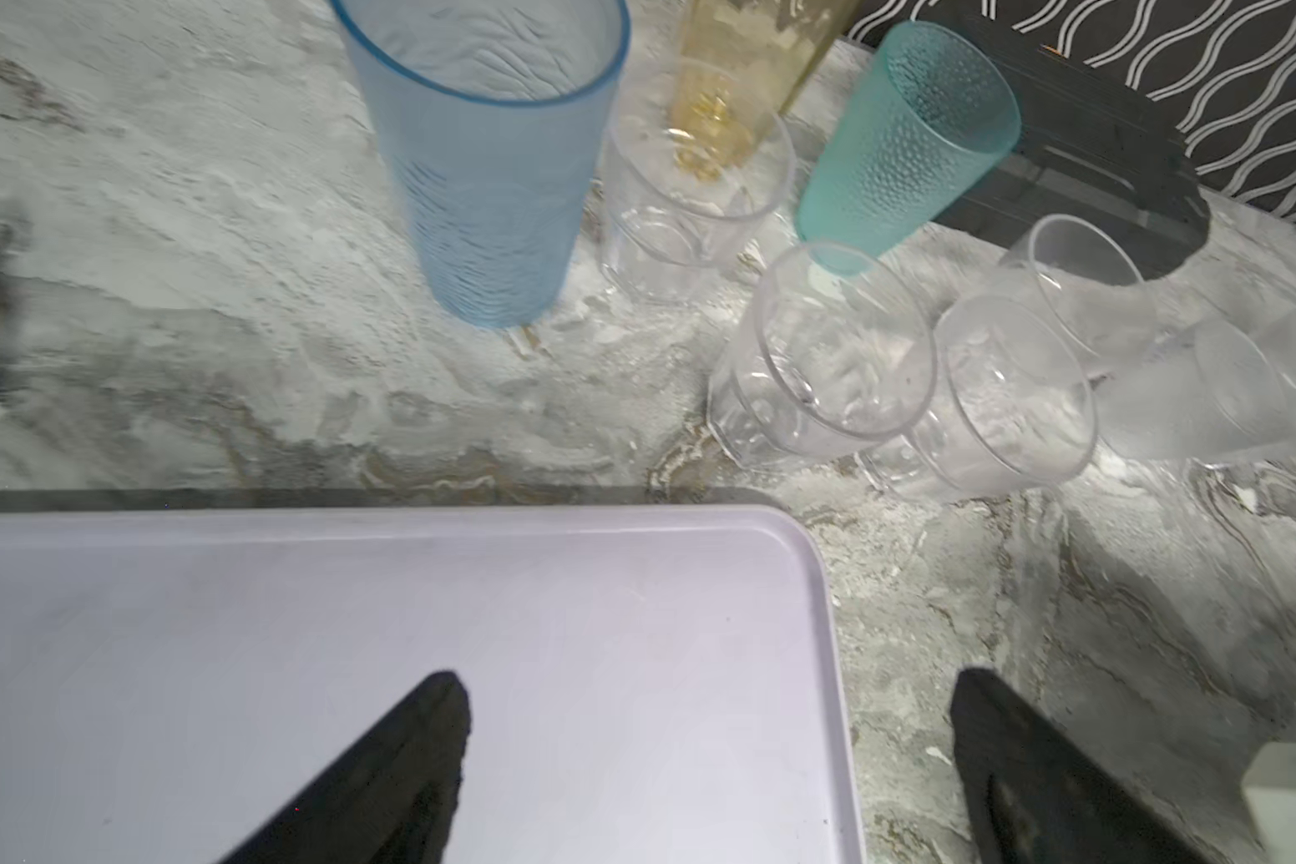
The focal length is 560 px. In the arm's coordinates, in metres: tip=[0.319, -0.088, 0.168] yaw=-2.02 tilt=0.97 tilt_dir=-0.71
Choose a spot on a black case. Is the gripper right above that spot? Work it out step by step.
Black case: pixel (1096, 162)
Going straight down, the gripper lands at: (581, 688)
Offset right in the picture ~ 0.308 m
Offset up in the picture ~ 0.301 m
Picture right, in the arm's axes = (cos(yaw), sin(yaw)) = (cos(-2.02), sin(-2.02)) = (-0.434, -0.901)
Picture up, in the arm's axes = (-sin(yaw), cos(yaw)) = (0.901, -0.434)
Move = offset right * picture right + offset up * picture up = 0.308 * (-0.434, -0.901) + 0.301 * (0.901, -0.434) = (0.138, -0.408) m
Goal = tip + move = (0.319, -0.088) + (0.138, -0.408) = (0.457, -0.496) m
Length of the move = sqrt(0.138**2 + (-0.408)**2) = 0.431 m
Lined up (within 0.02 m)? 0.431 >= 0.02, so no
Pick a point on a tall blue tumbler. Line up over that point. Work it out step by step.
Tall blue tumbler: pixel (478, 6)
Going straight down, the gripper lands at: (581, 688)
Offset right in the picture ~ -0.072 m
Offset up in the picture ~ 0.204 m
Picture right, in the arm's axes = (cos(yaw), sin(yaw)) = (cos(-2.02), sin(-2.02)) = (-0.434, -0.901)
Picture up, in the arm's axes = (-sin(yaw), cos(yaw)) = (0.901, -0.434)
Move = offset right * picture right + offset up * picture up = -0.072 * (-0.434, -0.901) + 0.204 * (0.901, -0.434) = (0.215, -0.024) m
Goal = tip + move = (0.319, -0.088) + (0.215, -0.024) = (0.534, -0.112) m
Length of the move = sqrt(0.215**2 + (-0.024)**2) = 0.216 m
Lined up already (within 0.02 m)? 0.216 >= 0.02, so no
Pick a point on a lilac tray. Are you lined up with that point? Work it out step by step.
Lilac tray: pixel (161, 659)
Going straight down, the gripper lands at: (581, 688)
Offset right in the picture ~ -0.139 m
Offset up in the picture ~ 0.008 m
Picture right, in the arm's axes = (cos(yaw), sin(yaw)) = (cos(-2.02), sin(-2.02)) = (-0.434, -0.901)
Picture up, in the arm's axes = (-sin(yaw), cos(yaw)) = (0.901, -0.434)
Move = offset right * picture right + offset up * picture up = -0.139 * (-0.434, -0.901) + 0.008 * (0.901, -0.434) = (0.068, 0.122) m
Goal = tip + move = (0.319, -0.088) + (0.068, 0.122) = (0.387, 0.034) m
Length of the move = sqrt(0.068**2 + 0.122**2) = 0.140 m
Lined up (within 0.02 m)? 0.140 >= 0.02, so no
